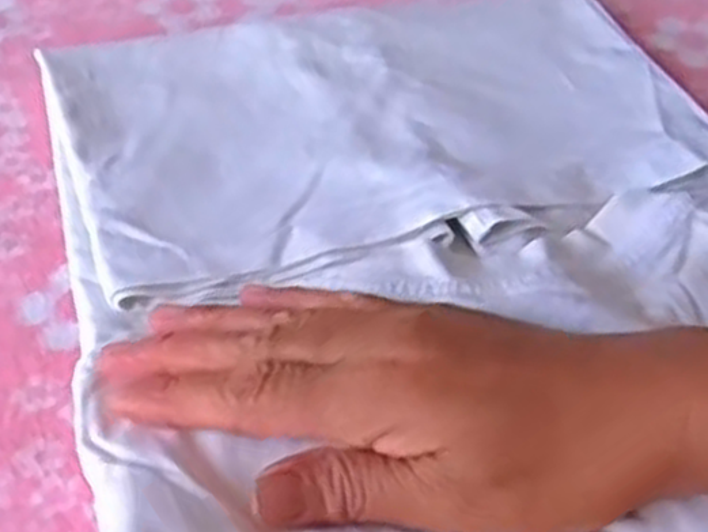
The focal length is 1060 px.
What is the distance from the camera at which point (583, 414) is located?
0.29 meters

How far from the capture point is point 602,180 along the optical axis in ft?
1.46

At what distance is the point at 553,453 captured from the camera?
0.946 ft

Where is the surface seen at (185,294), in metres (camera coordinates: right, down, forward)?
(-0.061, 0.010, 0.382)

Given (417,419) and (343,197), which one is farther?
(343,197)

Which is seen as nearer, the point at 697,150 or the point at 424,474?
the point at 424,474

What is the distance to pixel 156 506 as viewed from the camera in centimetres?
28.8

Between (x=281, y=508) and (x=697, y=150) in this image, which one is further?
(x=697, y=150)

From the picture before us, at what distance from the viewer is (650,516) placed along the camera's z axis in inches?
12.22

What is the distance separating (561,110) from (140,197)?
0.633 feet

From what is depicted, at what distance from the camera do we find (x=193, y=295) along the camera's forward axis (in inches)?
15.06

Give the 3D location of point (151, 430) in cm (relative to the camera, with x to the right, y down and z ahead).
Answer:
(-6.2, 5.0, 32.2)

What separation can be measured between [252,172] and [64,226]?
79mm

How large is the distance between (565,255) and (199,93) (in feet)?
0.60

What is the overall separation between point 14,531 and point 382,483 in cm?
11.7

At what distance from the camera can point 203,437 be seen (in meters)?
0.32

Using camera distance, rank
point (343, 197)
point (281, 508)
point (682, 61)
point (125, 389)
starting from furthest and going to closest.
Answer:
point (682, 61) → point (343, 197) → point (125, 389) → point (281, 508)

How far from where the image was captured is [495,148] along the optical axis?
449 mm

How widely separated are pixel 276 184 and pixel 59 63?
0.13m

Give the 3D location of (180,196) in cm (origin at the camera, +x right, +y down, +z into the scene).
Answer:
(-7.0, -2.8, 42.5)

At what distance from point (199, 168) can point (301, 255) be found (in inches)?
2.74

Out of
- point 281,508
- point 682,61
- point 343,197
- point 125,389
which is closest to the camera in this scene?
point 281,508

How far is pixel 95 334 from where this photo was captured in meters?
0.37
